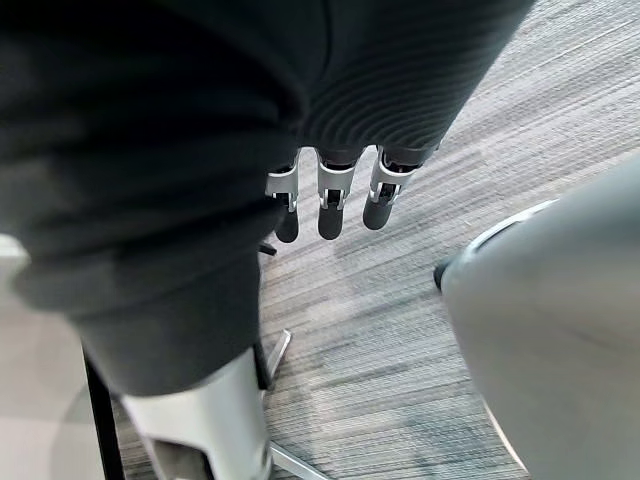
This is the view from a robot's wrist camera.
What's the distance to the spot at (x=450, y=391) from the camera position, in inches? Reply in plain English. The depth of the spot at (x=450, y=391) is 20.6 in.
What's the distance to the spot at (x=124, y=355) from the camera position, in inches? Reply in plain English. The depth of the spot at (x=124, y=355) is 2.1 in.
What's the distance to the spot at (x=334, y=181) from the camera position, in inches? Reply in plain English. The depth of the spot at (x=334, y=181) is 5.9 in.
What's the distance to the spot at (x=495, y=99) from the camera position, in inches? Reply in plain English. The depth of the spot at (x=495, y=99) is 20.4 in.
